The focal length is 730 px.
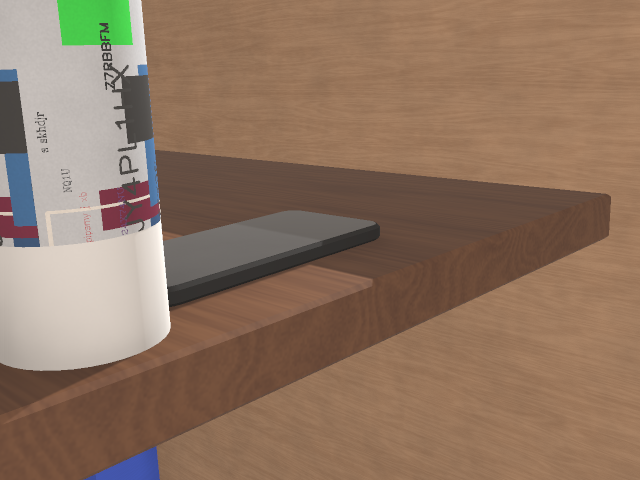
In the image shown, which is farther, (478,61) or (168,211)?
(478,61)

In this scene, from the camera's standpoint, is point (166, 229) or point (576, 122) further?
point (576, 122)

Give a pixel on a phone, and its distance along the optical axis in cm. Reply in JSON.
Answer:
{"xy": [256, 250], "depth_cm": 33.2}

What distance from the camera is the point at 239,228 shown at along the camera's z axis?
378 mm

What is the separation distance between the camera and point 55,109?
21.1 centimetres

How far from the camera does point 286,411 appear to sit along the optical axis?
3.812 feet

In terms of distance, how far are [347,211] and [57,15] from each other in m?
0.27

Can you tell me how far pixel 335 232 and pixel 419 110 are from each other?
21.30 inches

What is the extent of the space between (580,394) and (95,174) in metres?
0.70

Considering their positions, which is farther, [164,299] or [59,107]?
[164,299]

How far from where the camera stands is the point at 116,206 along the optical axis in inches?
8.89

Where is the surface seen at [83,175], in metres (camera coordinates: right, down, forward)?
(-0.071, -0.019, 0.218)

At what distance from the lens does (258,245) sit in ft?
1.12

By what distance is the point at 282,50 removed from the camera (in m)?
1.01

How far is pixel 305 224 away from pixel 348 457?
774 millimetres

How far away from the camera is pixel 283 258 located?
32.5 cm

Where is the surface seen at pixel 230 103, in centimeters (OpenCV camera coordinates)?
(-13.6, -20.7, 110.8)

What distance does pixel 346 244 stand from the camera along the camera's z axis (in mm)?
357
